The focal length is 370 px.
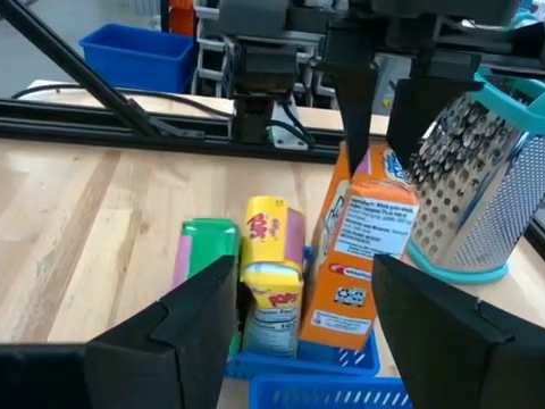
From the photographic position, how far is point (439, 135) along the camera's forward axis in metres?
0.403

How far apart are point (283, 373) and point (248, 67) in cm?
33.9

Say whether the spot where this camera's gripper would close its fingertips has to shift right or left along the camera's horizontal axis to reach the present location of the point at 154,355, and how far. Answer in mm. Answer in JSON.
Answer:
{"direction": "left", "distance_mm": 25}

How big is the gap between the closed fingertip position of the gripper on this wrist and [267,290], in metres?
0.115

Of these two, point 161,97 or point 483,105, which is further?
point 161,97

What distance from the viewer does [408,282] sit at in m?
0.083

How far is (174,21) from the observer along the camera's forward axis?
88.04 inches

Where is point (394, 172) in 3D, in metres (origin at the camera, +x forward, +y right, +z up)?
(0.194, 0.065, 0.017)

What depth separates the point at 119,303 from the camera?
1.047 ft

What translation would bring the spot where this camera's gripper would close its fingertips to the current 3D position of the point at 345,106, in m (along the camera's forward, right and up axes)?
(0.083, 0.029, 0.070)

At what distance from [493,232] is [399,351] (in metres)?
0.345

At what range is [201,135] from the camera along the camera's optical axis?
1.684 ft

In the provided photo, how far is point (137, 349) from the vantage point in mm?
55

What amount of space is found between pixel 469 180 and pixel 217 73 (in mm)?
1947

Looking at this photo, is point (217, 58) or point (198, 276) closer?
point (198, 276)

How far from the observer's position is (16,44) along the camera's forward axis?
101.31 inches

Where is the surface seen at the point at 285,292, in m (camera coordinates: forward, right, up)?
(0.219, 0.008, -0.053)

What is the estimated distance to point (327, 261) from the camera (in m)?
0.209

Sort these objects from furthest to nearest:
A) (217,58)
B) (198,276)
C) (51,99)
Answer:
1. (217,58)
2. (51,99)
3. (198,276)

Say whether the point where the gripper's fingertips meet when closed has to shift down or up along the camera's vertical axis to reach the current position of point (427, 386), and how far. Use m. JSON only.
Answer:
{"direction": "down", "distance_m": 0.019}

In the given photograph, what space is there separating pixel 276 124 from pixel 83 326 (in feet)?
1.165

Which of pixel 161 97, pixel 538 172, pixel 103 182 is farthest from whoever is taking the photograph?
pixel 161 97

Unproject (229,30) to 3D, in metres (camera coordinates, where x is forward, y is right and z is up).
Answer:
(0.177, -0.021, 0.085)

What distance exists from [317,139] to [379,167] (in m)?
0.380

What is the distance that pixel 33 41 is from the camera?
0.404 metres

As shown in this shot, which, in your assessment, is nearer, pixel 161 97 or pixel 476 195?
pixel 476 195

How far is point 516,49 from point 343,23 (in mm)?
86
